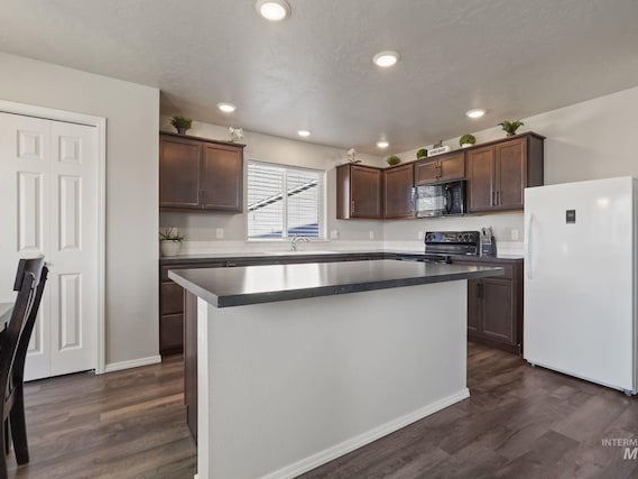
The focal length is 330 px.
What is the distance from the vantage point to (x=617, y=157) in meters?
3.04

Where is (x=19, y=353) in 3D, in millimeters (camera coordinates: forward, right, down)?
(1655, -1488, 569)

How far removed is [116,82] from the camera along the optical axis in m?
2.87

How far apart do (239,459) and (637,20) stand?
333 cm

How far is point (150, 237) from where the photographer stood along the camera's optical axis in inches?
119

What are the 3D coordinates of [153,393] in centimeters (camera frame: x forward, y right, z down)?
(243, -122, 113)

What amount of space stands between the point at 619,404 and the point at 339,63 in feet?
10.4

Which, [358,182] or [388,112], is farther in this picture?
[358,182]

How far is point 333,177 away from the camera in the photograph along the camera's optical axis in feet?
16.7

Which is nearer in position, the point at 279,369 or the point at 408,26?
the point at 279,369

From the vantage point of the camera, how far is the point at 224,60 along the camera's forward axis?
252 cm

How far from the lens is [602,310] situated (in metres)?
2.46

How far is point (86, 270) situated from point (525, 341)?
3944mm

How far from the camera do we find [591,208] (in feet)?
8.25

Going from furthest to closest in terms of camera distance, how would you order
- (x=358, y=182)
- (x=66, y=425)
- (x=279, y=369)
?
(x=358, y=182) > (x=66, y=425) > (x=279, y=369)

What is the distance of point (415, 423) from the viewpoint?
2002mm

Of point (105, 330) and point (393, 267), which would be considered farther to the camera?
point (105, 330)

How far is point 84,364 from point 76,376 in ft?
0.34

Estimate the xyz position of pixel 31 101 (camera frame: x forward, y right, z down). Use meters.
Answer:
(2.58, -2.23, -1.07)

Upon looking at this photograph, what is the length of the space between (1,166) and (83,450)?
218cm

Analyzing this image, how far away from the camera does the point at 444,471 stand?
1.59 meters

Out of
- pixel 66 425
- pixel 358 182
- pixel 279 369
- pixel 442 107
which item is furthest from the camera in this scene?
pixel 358 182

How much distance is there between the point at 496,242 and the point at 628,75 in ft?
6.33
